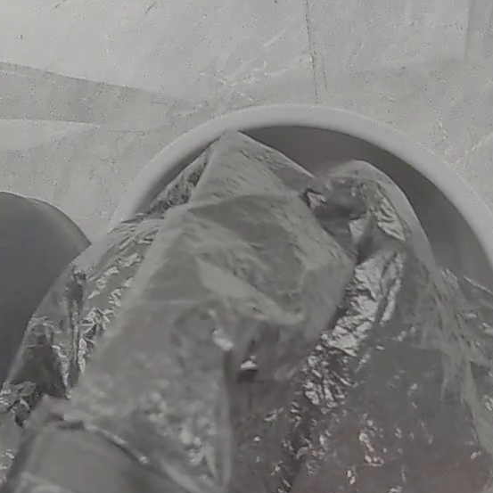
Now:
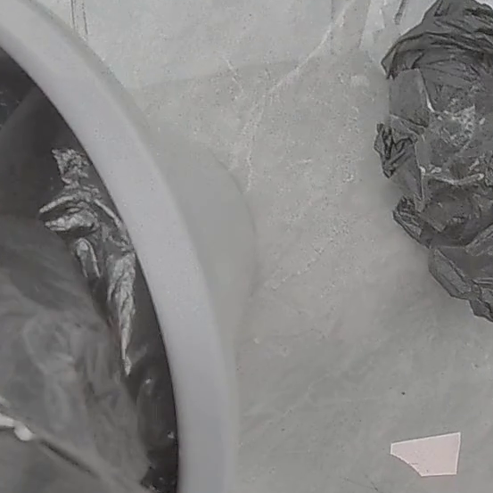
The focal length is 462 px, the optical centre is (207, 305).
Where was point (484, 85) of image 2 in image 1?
out of view
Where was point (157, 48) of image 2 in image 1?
[384, 108]
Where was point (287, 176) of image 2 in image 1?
[481, 215]
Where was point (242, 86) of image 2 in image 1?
[450, 143]
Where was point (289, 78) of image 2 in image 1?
[486, 141]
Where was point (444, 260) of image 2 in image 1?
out of view
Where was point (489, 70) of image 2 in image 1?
out of view
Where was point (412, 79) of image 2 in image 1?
out of view
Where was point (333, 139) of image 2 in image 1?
out of view
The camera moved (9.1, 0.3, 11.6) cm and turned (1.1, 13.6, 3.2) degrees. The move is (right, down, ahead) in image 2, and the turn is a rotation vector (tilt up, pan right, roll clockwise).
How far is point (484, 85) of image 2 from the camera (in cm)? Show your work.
In image 1: out of view, so can't triangulate
Depth ≈ 19.0 cm
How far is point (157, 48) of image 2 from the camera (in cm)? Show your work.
In image 1: (384, 108)
Lens distortion: too large to triangulate
Depth ≈ 29.6 cm
